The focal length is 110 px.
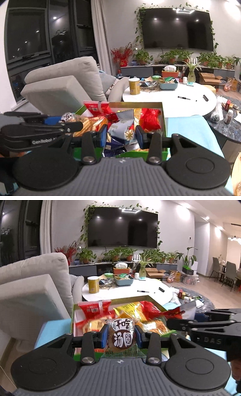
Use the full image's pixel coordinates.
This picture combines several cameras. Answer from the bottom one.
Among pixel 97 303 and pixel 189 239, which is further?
pixel 189 239

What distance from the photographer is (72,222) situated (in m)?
1.75

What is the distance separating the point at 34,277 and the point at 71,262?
6.783ft

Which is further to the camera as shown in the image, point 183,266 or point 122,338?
point 183,266

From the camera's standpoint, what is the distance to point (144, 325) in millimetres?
285

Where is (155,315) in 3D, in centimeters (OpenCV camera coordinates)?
(10.7, 4.3, 33.0)

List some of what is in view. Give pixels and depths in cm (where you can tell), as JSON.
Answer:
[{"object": "round brown snack packet", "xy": [121, 336], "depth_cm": 11.9}, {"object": "green box", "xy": [73, 319]}]

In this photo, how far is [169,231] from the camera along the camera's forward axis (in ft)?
7.48

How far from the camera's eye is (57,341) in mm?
78

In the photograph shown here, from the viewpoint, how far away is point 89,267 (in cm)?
211.5

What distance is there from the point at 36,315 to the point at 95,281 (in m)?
0.51

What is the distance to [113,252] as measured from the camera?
217.3cm

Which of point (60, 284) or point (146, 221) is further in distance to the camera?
point (146, 221)

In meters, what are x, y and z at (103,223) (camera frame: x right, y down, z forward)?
(-0.344, -1.598, 1.914)

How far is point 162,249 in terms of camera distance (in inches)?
96.70

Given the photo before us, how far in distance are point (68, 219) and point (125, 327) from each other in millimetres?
2550

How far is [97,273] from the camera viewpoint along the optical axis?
223.8 centimetres

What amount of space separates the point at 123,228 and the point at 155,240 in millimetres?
821
